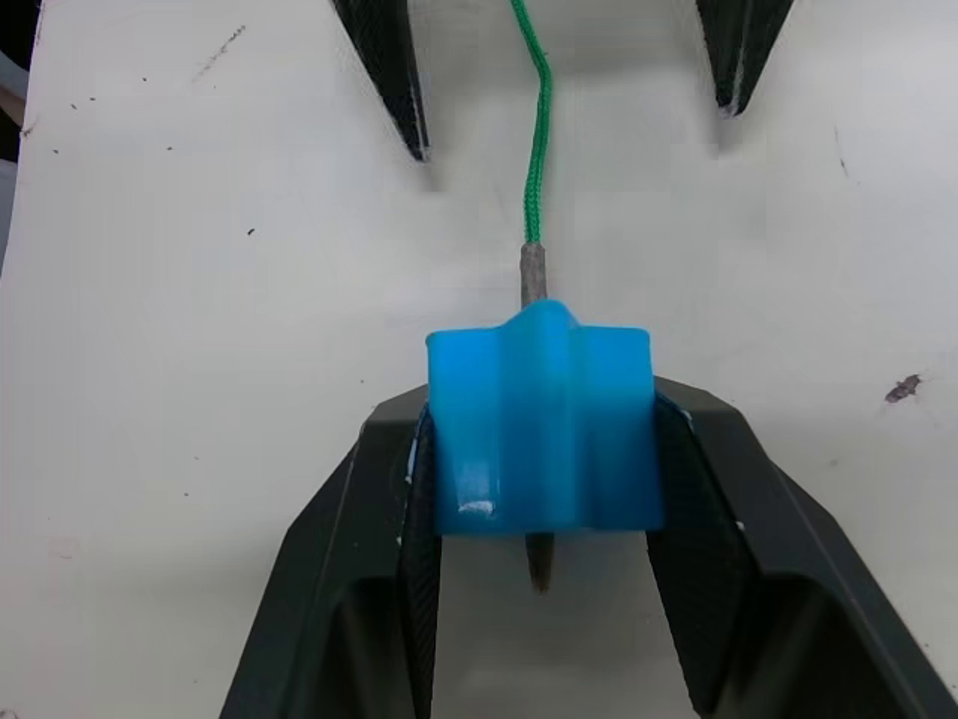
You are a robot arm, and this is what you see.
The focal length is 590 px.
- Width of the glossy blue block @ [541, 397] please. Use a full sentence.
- To grasp the glossy blue block @ [541, 397], the gripper must open about 0.030 metres.
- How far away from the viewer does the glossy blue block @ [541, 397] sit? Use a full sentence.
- The estimated depth of the glossy blue block @ [541, 397] from the camera is 0.076 metres.
